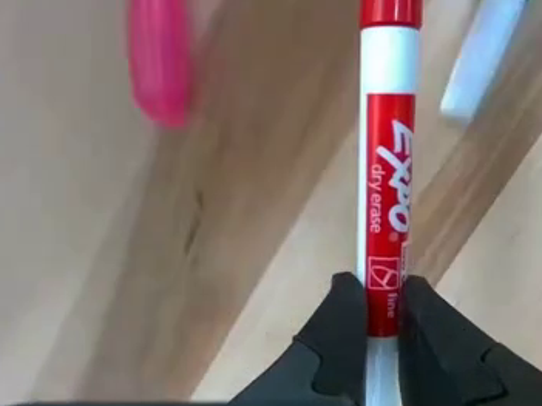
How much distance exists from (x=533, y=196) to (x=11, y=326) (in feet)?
0.511

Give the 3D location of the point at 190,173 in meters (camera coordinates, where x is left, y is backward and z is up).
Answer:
(0.021, -0.140, 0.008)

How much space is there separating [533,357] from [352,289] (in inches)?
3.20

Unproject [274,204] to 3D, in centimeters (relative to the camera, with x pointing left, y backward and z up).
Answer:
(-0.1, -13.8, -0.1)

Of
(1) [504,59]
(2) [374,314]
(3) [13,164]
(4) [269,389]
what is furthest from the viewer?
(3) [13,164]

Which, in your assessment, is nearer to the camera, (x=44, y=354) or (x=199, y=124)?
(x=199, y=124)

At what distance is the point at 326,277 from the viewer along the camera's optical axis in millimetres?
141

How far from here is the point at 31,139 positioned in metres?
0.144

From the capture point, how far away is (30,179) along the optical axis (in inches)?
5.77

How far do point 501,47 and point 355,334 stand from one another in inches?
3.38

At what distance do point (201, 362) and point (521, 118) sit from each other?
0.115 m

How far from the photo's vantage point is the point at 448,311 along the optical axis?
8.4 centimetres

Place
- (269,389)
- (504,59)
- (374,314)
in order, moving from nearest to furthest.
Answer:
(269,389) < (374,314) < (504,59)

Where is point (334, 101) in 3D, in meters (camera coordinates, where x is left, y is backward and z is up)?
(-0.017, -0.130, 0.026)

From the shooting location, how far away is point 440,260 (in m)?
0.136

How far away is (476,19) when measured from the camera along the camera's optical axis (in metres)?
0.119

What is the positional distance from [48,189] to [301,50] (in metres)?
0.079

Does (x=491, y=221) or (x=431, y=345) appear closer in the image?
(x=431, y=345)

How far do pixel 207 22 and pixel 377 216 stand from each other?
0.230 ft

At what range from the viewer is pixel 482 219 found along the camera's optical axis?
0.131 metres

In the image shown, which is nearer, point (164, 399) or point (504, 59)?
point (504, 59)

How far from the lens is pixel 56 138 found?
0.143m

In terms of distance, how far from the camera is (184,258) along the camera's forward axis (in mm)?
146
